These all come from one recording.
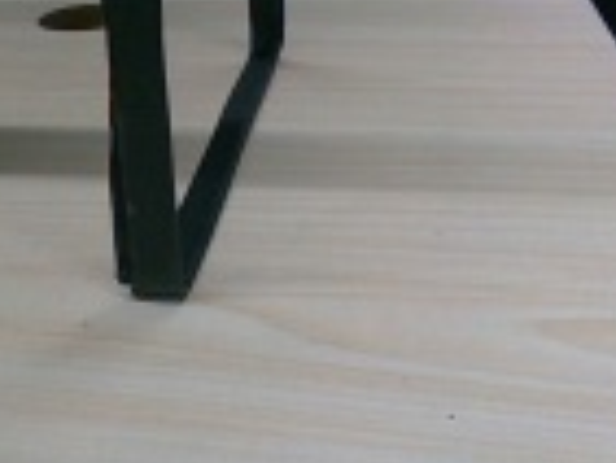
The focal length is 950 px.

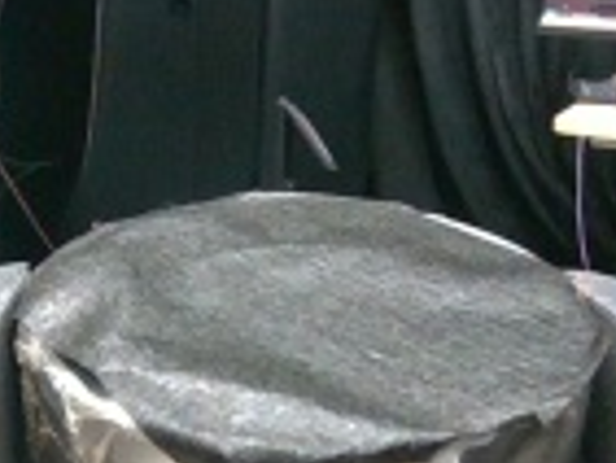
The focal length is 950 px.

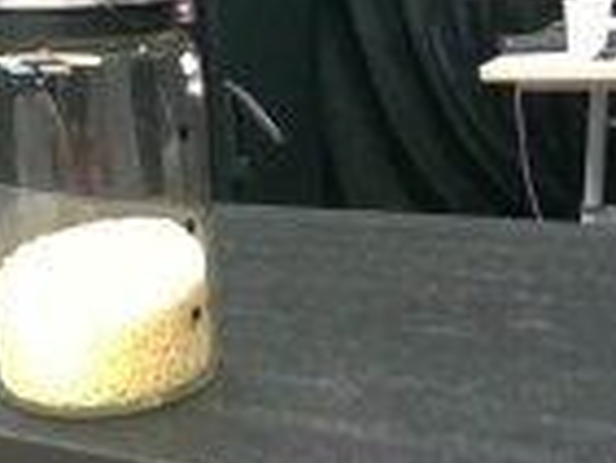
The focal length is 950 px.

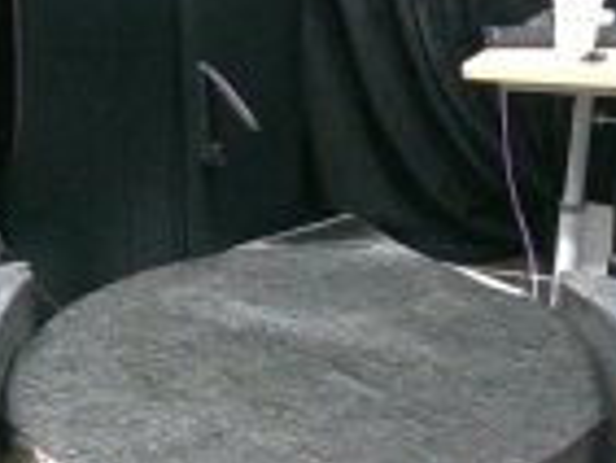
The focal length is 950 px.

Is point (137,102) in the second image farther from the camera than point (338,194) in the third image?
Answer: Nope
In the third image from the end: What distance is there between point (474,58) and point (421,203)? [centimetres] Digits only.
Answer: 35.4
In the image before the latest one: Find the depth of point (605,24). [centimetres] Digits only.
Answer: 162.4
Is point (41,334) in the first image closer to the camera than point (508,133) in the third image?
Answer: Yep
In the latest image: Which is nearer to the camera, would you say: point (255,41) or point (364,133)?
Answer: point (255,41)
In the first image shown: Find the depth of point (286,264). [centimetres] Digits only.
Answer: 26.2
